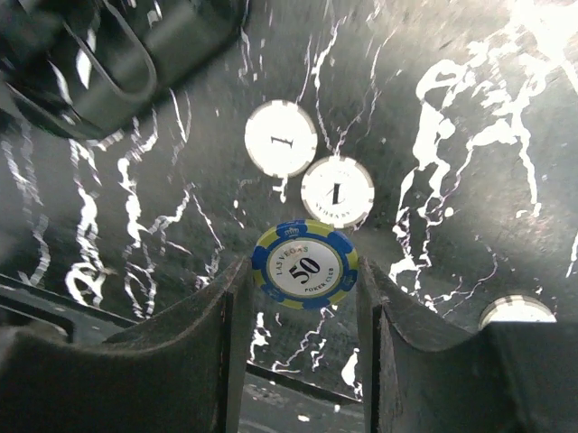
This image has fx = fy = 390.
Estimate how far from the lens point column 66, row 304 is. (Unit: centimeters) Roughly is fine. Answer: 31 centimeters
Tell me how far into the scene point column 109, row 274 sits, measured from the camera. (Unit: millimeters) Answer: 284 millimeters
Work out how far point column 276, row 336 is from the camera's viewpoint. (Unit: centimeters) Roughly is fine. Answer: 26 centimeters
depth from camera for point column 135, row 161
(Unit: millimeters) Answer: 246 millimeters
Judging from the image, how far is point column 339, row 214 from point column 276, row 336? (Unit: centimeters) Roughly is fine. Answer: 10 centimeters
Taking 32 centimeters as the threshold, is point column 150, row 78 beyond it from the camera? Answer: no
